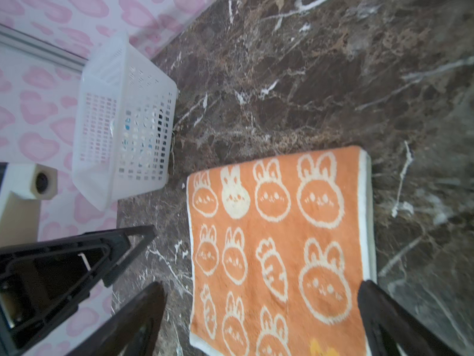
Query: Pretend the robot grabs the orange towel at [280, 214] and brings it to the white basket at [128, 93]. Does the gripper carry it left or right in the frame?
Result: Left.
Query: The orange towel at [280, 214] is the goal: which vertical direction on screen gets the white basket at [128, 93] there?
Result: Down.
